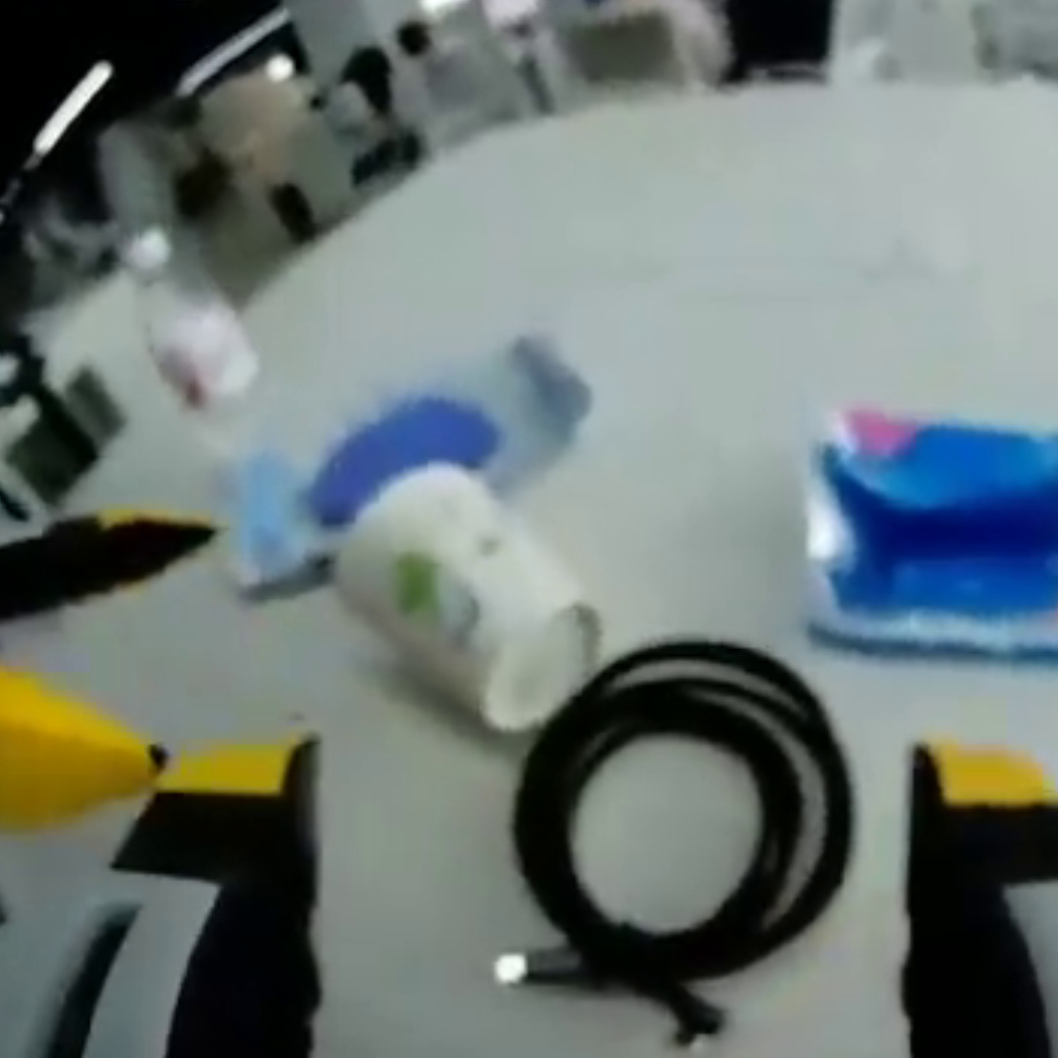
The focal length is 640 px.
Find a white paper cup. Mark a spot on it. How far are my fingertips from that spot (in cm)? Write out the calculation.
Where the fingertips would meet: pixel (653, 728), depth ≈ 12.8 cm
White paper cup: pixel (435, 562), depth ≈ 19.7 cm
Ahead = object depth − fingertip depth = 19.7 − 12.8 = 6.9 cm
Right of the fingertips ≈ -6.3 cm
Down from the fingertips ≈ -2.5 cm
Straight-line distance = √(ahead² + right² + down²) = √(6.9² + (-6.3)² + (-2.5)²) = 9.7 cm
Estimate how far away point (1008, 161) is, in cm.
45.2
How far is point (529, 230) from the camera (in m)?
0.56
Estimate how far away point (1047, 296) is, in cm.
30.5
